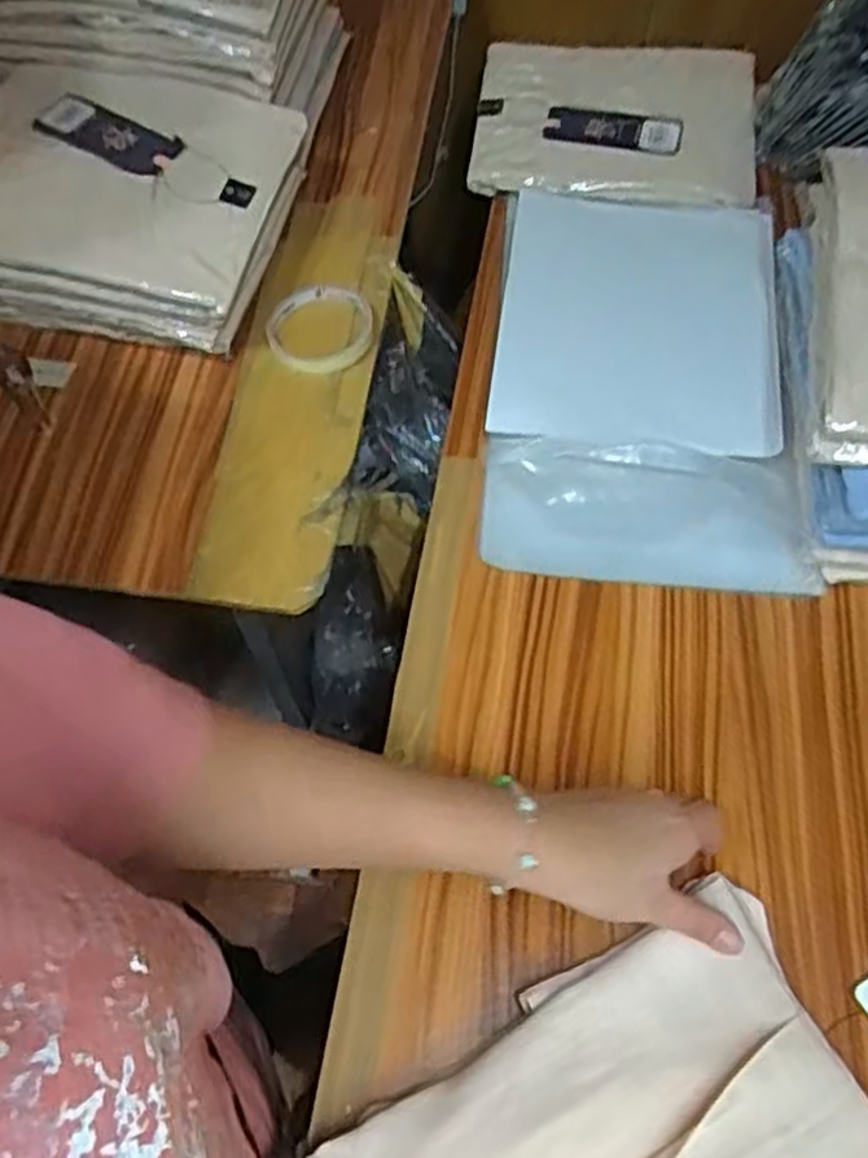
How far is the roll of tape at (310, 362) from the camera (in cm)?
69.4
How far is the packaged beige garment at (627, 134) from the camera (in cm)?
80.9
